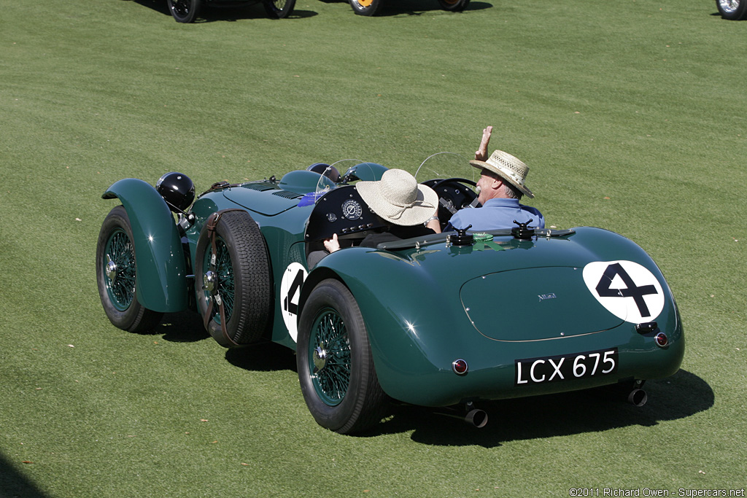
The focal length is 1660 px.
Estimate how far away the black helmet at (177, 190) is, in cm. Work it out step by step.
Edges: (165, 173), (189, 206)
Actual size ≈ 30.7 cm
Apparent size = √((189 − 165)² + (206 − 173)²) = 41 px
Depth = focal length × actual size / apparent size = 1660 × 30.7 / 41 = 1243.0 cm
